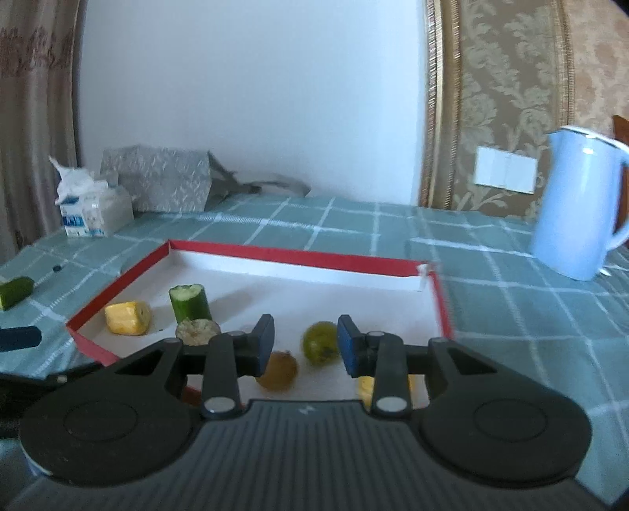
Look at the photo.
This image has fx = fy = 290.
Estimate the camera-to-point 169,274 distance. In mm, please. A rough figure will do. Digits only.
331
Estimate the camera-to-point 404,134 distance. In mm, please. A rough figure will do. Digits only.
666
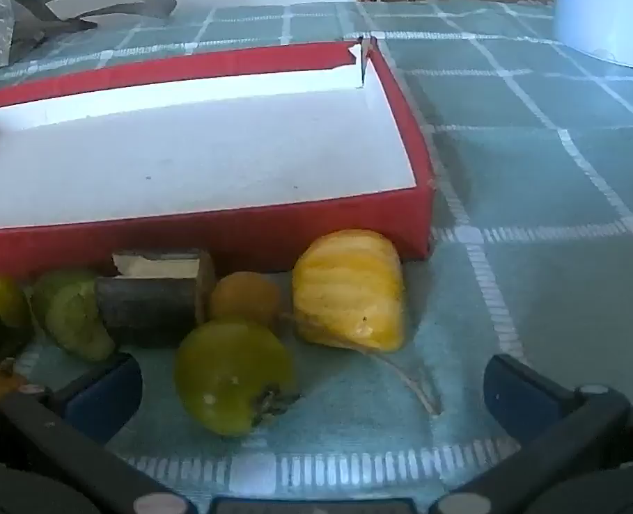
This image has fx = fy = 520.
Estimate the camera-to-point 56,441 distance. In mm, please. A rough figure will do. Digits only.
69
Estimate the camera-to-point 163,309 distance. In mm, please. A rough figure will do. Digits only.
162
